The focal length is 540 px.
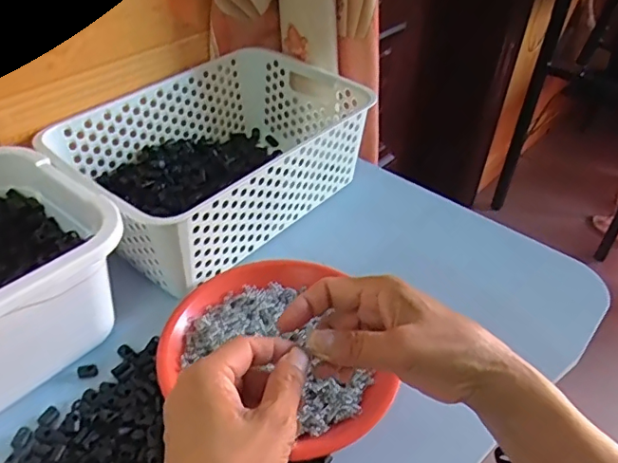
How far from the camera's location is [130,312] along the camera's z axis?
498 mm

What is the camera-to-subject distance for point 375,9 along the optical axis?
2.002 ft

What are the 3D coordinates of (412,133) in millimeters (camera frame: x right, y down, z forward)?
(304, -289, 1593)

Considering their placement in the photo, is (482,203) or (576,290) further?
(482,203)

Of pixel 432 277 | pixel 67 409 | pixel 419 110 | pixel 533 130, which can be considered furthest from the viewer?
pixel 533 130

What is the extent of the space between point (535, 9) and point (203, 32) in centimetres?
104.0

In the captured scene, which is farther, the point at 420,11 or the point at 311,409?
the point at 420,11

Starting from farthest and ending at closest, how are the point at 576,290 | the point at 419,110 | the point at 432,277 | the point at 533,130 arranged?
1. the point at 533,130
2. the point at 419,110
3. the point at 432,277
4. the point at 576,290

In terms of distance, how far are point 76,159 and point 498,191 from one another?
4.391ft

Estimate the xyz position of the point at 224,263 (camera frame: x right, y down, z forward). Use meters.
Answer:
(-0.082, 0.031, 0.524)

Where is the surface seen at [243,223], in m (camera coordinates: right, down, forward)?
(-0.062, -0.008, 0.514)

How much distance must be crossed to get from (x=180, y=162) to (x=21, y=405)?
0.281m

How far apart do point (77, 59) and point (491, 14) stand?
3.645 ft

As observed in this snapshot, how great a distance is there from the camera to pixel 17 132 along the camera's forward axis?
0.504 metres

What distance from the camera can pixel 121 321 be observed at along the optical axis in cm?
48.7

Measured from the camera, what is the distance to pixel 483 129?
151.5 centimetres

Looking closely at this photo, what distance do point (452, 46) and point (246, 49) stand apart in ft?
3.050

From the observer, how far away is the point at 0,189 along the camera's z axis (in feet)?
1.601

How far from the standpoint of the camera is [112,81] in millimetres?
557

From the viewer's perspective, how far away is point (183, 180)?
567mm

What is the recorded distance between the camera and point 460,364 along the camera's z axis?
31.6 cm

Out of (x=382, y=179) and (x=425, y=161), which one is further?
(x=425, y=161)

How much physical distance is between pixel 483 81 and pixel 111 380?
1284 millimetres
